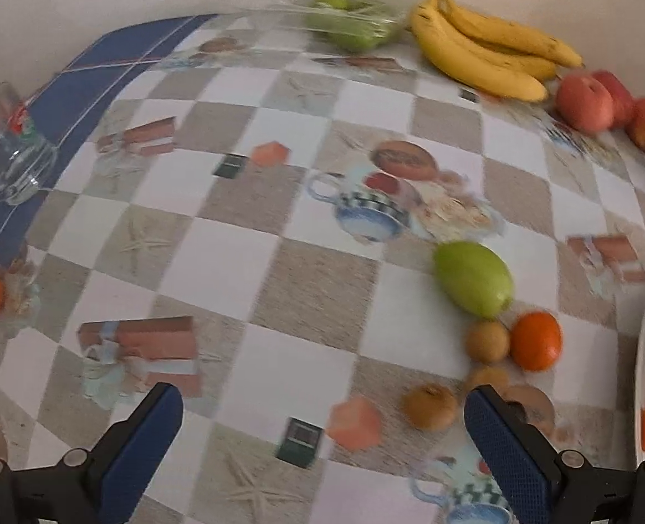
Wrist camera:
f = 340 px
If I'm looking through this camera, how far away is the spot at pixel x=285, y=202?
23.4cm
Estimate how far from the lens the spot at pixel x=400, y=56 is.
33.4cm
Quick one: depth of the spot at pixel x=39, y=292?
20.3cm
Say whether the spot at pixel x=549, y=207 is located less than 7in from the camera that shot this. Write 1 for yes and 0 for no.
0
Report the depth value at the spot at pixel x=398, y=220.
22.6cm
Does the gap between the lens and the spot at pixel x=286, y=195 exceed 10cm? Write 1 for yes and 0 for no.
1
